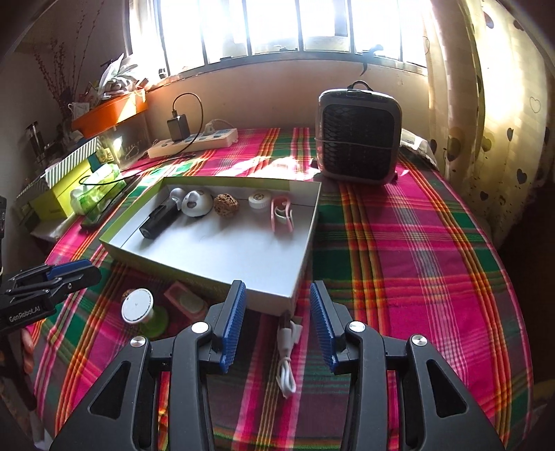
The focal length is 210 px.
Input: Straight-line distance, the small white jar at (257,200) to the pink clip at (281,217)?
Output: 1.5 in
Input: Range to the white-lidded green container at (137,305)?
Output: 5.4 in
Input: How far off is the small white jar at (257,200) from whoever took this picture?
Output: 9.6 in
Input: need distance the white round gadget at (196,204) to the small heater at (359,135)
Output: 8.8 in
Input: Compare the depth of the white round gadget at (196,204) and the open green cardboard box at (298,277). Which is farther?
Output: the white round gadget
Input: Is the width of the walnut at (225,204) above 0.5 in? Yes or no?
Output: yes
